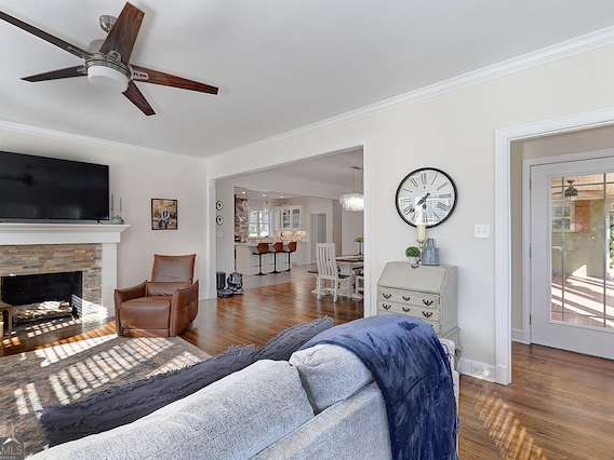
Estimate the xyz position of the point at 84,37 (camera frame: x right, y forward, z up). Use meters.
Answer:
(-1.55, 2.24, 1.34)

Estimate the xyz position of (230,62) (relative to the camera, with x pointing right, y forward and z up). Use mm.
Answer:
(-612, 2601, 1348)

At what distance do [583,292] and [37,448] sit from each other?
14.7 feet

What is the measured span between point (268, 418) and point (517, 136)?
9.35ft

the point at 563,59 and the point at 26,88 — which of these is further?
the point at 26,88

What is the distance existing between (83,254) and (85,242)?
0.35m

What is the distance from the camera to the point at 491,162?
9.13ft

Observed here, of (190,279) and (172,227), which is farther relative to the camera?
(172,227)

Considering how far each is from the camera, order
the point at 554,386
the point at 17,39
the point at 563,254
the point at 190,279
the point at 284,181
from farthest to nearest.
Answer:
1. the point at 284,181
2. the point at 190,279
3. the point at 563,254
4. the point at 554,386
5. the point at 17,39

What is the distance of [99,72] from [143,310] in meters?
2.63

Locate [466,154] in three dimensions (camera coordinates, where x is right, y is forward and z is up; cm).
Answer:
(142, 293, 67)

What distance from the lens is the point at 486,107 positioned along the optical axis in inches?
111

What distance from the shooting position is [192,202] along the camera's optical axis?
5.90m

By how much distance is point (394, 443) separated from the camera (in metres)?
1.11

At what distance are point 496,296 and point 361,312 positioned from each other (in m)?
2.55

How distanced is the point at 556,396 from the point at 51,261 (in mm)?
5801

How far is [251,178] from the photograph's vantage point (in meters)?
7.20

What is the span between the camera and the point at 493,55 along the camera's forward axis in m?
2.57

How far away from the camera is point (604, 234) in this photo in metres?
3.36

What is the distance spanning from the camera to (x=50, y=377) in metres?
2.69

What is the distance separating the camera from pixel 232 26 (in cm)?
214

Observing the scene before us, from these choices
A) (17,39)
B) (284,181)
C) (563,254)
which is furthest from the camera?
(284,181)
